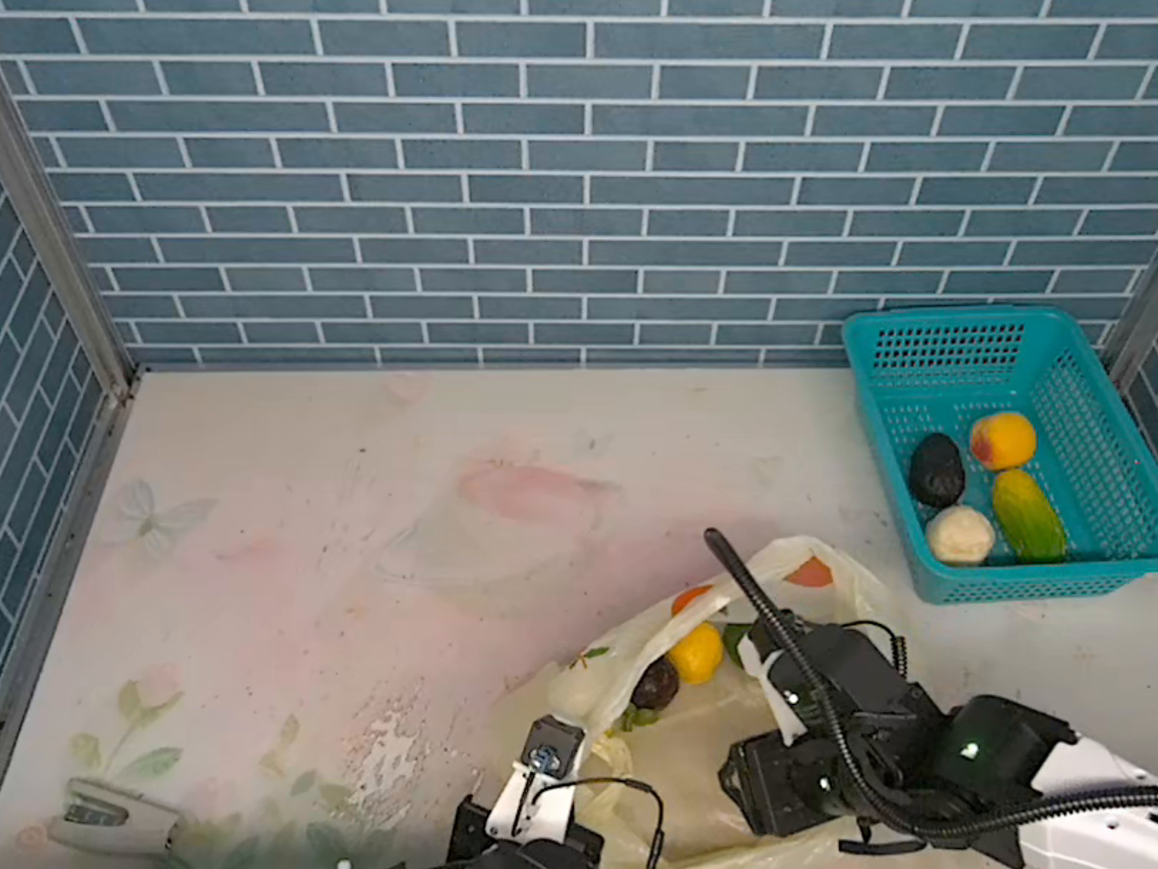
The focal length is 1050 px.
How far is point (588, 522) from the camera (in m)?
1.105
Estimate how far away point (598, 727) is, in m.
0.737
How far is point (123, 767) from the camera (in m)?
0.927
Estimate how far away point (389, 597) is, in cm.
104.0
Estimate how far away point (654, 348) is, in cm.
126.7
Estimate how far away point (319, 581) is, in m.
1.057
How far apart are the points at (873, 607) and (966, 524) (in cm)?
27.2
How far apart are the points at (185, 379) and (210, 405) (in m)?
0.053
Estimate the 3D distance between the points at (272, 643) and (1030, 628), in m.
0.736
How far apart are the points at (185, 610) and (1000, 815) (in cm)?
77.9
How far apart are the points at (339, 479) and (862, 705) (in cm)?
68.4
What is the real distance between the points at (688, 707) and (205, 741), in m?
0.438
